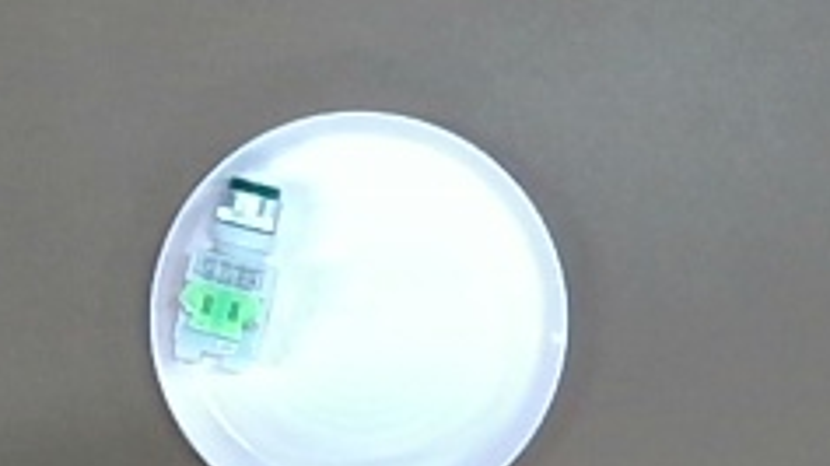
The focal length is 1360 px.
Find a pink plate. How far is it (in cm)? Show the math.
Location: (400, 411)
Opposite edges: (152, 320), (565, 320)
Apparent size = 565 − 152 = 413 px
True size ≈ 18.3 cm
Depth = focal length × true size ÷ apparent size = 1360 × 18.3 ÷ 413 = 60.3 cm
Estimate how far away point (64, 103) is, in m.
0.603
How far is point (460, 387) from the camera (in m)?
0.614
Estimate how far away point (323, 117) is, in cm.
59.4
